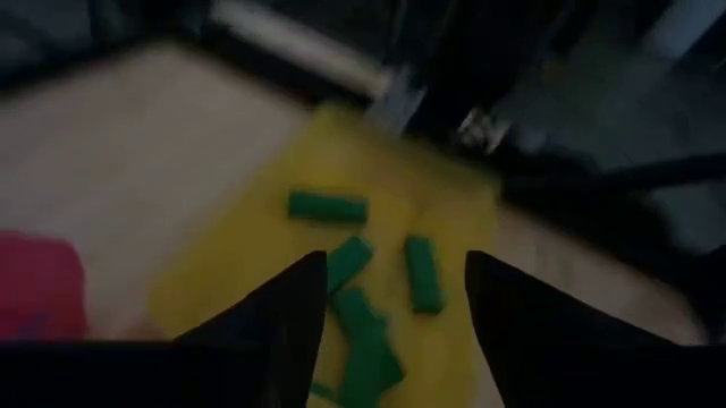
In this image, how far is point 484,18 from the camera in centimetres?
32.6

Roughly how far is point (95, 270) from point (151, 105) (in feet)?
0.665

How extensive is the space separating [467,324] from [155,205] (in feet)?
0.907

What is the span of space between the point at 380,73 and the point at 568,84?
316.8 centimetres

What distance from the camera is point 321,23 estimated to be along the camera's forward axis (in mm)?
2641

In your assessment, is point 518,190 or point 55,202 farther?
point 518,190

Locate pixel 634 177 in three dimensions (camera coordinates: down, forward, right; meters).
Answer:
(-0.032, 0.386, 0.286)

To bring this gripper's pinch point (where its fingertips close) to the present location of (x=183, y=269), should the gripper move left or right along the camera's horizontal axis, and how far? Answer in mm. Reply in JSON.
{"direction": "left", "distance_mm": 113}

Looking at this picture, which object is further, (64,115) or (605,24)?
(605,24)

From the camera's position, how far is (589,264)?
0.408 metres

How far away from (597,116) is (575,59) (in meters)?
1.096

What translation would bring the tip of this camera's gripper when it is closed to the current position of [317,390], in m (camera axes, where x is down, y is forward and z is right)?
(0.098, 0.123, -0.041)

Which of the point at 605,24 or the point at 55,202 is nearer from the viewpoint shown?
the point at 55,202

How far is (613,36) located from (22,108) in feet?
17.852

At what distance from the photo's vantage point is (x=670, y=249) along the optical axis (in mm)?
438

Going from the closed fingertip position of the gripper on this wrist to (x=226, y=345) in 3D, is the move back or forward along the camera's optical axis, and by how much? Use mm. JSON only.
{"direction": "back", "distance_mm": 54}

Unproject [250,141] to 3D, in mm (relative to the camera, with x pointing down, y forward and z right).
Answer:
(-70, 389, -123)

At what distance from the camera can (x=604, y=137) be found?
2568 mm

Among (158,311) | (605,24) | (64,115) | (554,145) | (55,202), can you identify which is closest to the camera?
(158,311)

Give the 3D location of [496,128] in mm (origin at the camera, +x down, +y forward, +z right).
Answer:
(-107, 498, 178)

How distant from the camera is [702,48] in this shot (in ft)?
13.060

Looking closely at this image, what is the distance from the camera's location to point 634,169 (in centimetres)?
39.1

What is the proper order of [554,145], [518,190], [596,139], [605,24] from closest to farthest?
[518,190] < [554,145] < [596,139] < [605,24]

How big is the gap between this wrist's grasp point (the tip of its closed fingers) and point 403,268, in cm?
22.2

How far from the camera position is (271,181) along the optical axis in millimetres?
293

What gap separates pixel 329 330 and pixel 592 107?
130.92 inches

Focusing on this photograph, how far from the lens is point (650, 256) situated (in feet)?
1.412
